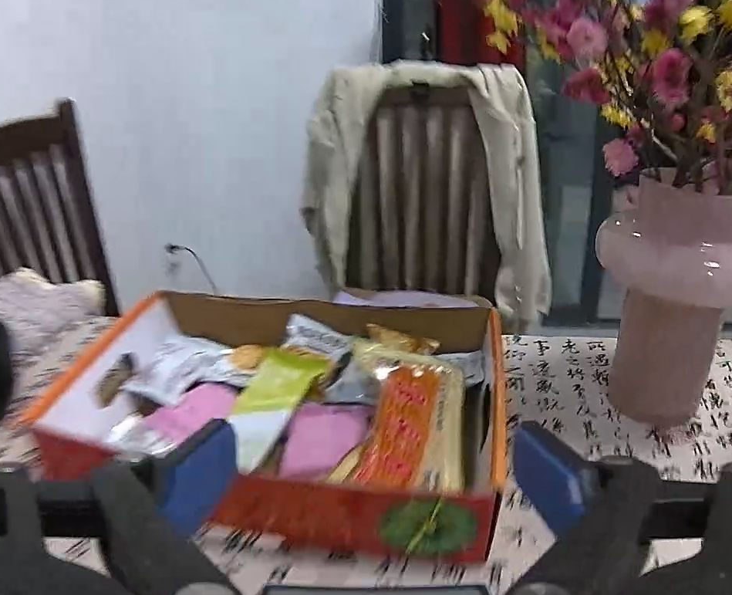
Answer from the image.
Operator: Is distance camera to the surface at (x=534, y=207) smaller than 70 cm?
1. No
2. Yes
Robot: 1.
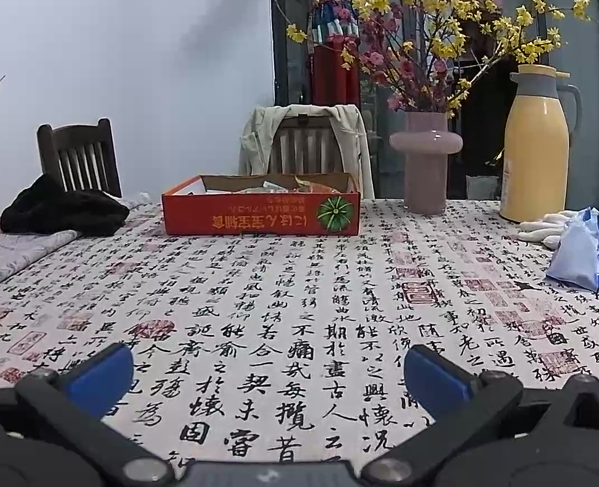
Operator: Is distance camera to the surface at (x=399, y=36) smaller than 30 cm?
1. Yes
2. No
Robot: 2.
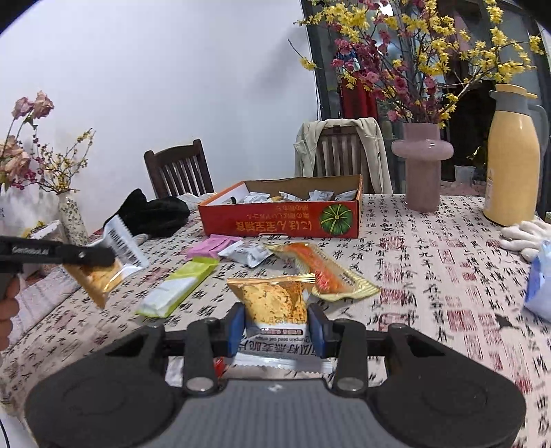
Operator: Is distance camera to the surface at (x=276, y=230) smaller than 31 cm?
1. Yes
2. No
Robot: 2.
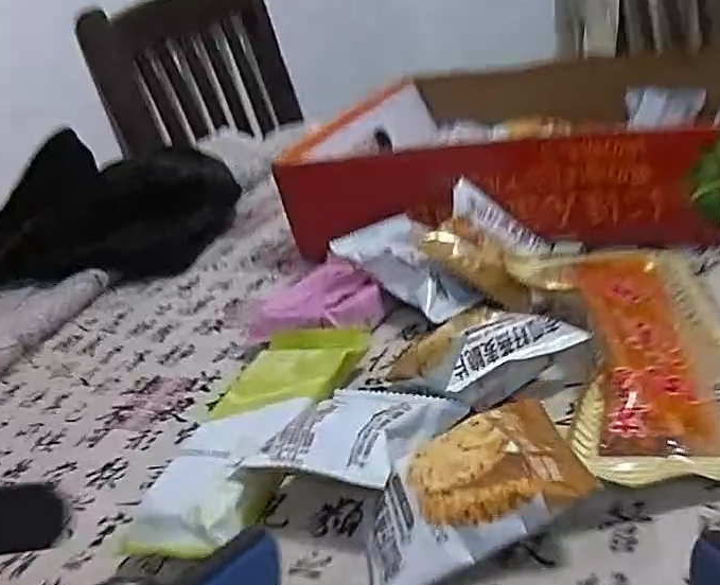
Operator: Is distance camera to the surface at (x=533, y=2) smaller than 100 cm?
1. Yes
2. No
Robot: 2.
